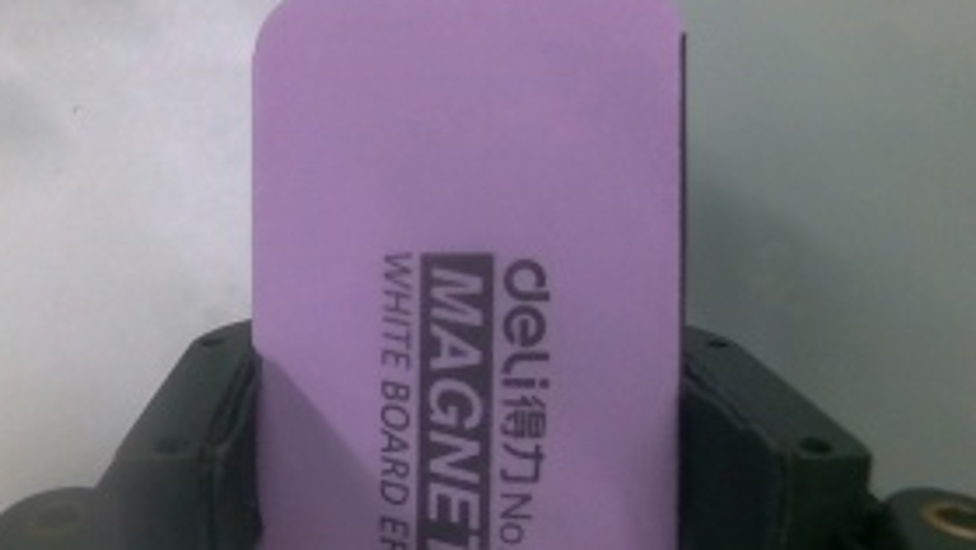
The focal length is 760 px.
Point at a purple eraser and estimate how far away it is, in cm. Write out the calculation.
Position in the image: (467, 99)
Opposite edges: (265, 358), (678, 360)
Size in the image = √((678 − 265)² + (360 − 358)²) = 413 px
Real size ≈ 4.3 cm
Depth = focal length × real size / size in the image = 760 × 4.3 / 413 = 7.9 cm
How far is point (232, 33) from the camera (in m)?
0.25
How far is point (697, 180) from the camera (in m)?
0.13
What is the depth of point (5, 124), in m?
0.23
